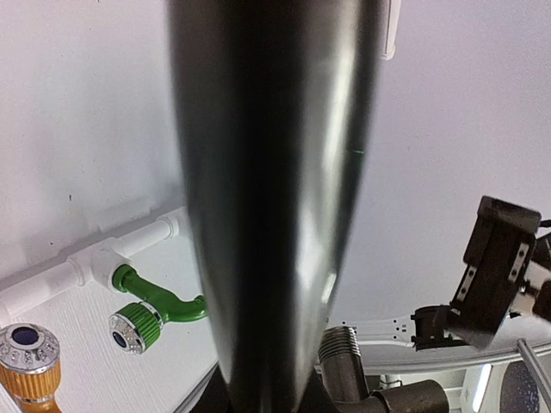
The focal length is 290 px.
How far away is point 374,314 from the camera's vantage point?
0.745m

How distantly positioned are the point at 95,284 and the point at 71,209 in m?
0.088

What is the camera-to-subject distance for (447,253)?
64.6cm

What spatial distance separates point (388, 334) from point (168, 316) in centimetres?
48.5

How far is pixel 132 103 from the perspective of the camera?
361mm

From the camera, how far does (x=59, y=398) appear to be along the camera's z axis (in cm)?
20.0

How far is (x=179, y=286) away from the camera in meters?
0.419

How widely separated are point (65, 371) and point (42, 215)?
0.534 feet

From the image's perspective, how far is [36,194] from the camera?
0.227 meters

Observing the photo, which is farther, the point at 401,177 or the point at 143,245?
the point at 401,177

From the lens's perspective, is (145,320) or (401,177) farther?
(401,177)

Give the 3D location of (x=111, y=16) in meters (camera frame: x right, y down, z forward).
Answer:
(-0.220, -0.260, 0.316)

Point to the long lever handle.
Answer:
(275, 199)

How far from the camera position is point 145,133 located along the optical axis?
1.268ft

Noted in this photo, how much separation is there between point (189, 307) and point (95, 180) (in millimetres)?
188

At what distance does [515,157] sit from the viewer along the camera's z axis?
53.9 centimetres

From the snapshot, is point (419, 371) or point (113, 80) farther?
point (419, 371)

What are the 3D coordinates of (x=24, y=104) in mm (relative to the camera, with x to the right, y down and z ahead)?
(-244, -97, 212)
